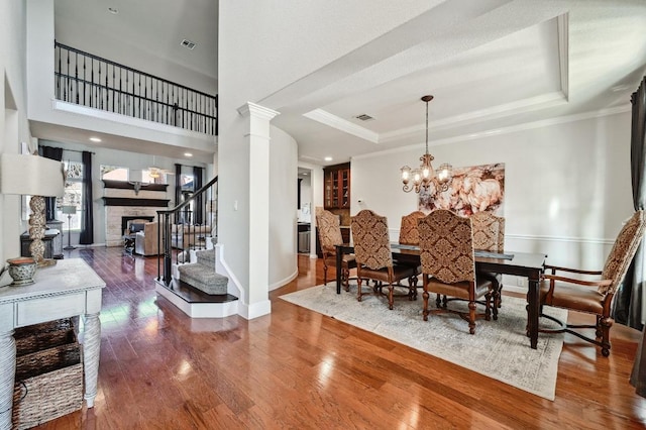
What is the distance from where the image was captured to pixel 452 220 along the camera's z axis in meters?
2.63

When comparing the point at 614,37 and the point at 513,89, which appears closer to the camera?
the point at 614,37

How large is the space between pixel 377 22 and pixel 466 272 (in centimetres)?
228

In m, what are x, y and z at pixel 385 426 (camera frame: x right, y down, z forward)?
(0.35, 1.19, 1.54)

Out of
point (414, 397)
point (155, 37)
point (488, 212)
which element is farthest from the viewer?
point (155, 37)

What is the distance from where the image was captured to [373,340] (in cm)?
259

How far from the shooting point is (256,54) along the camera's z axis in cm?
301

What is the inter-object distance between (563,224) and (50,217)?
38.8 ft

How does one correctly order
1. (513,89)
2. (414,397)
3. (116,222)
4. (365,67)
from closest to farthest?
1. (414,397)
2. (365,67)
3. (513,89)
4. (116,222)

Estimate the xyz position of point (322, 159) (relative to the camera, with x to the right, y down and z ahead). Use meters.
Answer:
(-0.01, -1.37, 6.80)

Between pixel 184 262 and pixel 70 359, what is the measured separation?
2708 mm

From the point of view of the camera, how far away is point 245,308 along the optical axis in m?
3.14

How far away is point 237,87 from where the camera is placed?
330 cm

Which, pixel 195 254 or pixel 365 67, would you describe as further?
pixel 195 254

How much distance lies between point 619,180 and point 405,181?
8.94 feet

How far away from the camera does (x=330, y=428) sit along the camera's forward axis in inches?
59.8

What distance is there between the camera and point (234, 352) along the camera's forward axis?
235 cm

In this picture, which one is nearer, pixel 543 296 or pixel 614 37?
pixel 614 37

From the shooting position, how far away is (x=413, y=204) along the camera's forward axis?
5566 millimetres

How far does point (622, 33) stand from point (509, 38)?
0.73 metres

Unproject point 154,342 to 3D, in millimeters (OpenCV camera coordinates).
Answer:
(-1548, 1176, 2512)

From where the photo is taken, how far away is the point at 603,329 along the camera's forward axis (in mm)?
2334

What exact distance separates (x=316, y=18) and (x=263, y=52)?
83 cm
